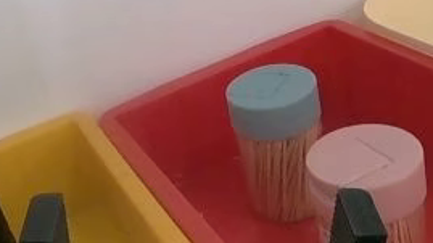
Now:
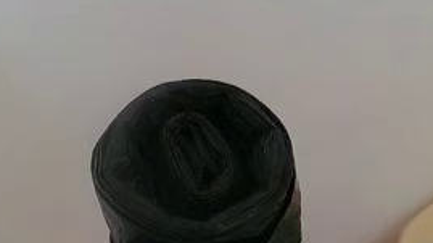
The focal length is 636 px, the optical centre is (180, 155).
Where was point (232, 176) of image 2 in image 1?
moved
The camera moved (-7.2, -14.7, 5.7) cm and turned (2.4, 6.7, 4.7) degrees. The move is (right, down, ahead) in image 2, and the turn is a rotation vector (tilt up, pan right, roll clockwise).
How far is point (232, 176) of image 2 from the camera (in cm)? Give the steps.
Same point in image 1: it moved, so can't triangulate
Depth ≈ 12.9 cm
